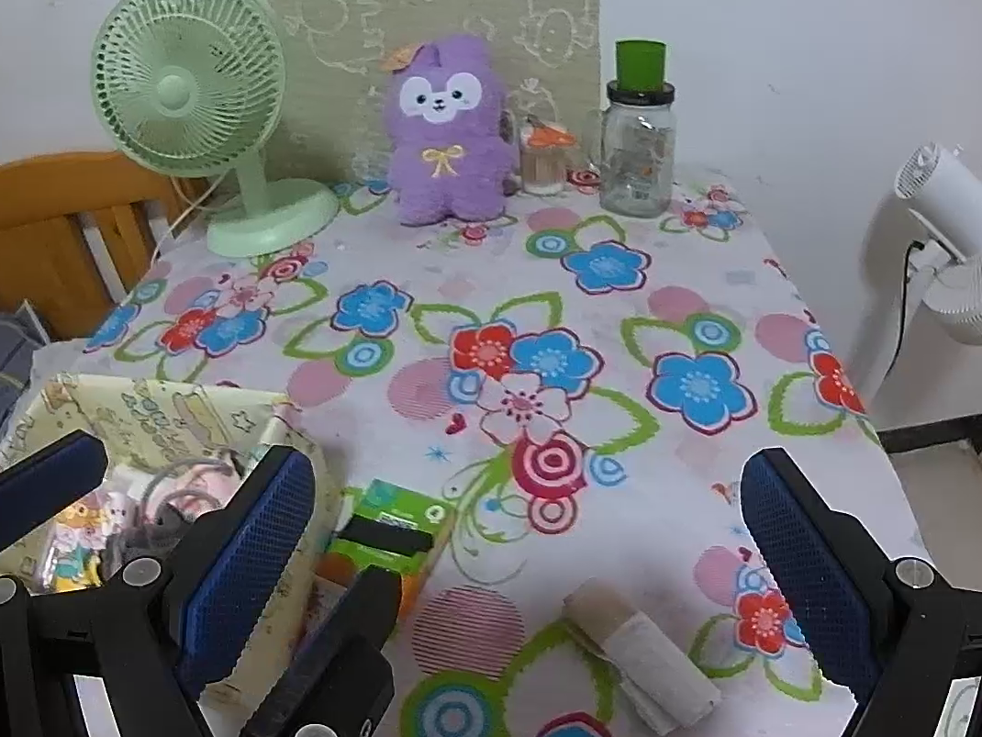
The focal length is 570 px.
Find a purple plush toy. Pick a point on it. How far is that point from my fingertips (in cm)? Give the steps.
Where the fingertips would meet: pixel (529, 452), depth ≈ 12.9 cm
Purple plush toy: pixel (448, 146), depth ≈ 59.1 cm
Ahead = object depth - fingertip depth = 59.1 - 12.9 = 46.2 cm
Right of the fingertips ≈ -8.4 cm
Down from the fingertips ≈ -19.9 cm
Total distance = √(ahead² + right² + down²) = √(46.2² + (-8.4)² + (-19.9)²) = 51.0 cm
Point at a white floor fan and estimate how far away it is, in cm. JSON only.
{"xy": [980, 238], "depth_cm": 56.1}
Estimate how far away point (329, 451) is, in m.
0.365
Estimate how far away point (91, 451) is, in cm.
12.8
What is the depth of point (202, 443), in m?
0.294
